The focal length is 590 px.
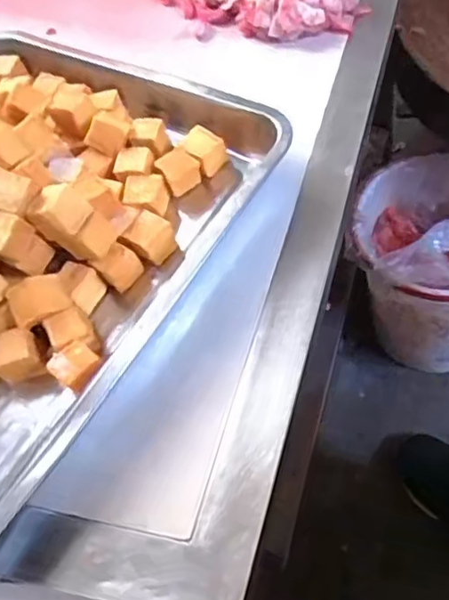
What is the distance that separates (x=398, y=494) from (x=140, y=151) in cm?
59.4

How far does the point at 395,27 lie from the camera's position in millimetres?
718

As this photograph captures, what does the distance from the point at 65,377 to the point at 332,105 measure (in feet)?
0.989

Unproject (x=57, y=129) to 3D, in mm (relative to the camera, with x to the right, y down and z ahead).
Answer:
(-125, -132, 488)

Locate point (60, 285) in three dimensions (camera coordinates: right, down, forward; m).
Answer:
(-0.103, -0.009, 0.407)

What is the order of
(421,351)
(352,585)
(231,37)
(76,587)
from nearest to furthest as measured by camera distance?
(76,587), (231,37), (352,585), (421,351)

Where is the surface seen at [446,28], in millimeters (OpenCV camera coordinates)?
(282, -343, 714)

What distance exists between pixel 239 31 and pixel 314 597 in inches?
26.93

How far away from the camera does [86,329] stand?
399 mm

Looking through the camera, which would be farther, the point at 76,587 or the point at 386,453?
the point at 386,453

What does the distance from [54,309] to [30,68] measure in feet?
0.912

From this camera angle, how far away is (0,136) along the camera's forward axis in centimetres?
41.8

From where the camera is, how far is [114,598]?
0.329 m

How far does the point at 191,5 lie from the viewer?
23.48 inches

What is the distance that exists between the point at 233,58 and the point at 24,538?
44.1 cm

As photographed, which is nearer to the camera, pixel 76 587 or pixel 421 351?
pixel 76 587

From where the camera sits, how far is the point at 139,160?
46.9cm

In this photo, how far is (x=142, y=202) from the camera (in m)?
0.447

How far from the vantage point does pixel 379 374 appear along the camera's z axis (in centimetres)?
89.4

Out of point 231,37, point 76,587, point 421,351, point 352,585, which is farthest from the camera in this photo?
point 421,351

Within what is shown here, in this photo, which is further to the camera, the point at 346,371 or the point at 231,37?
the point at 346,371

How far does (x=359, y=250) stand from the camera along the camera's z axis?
72.7cm
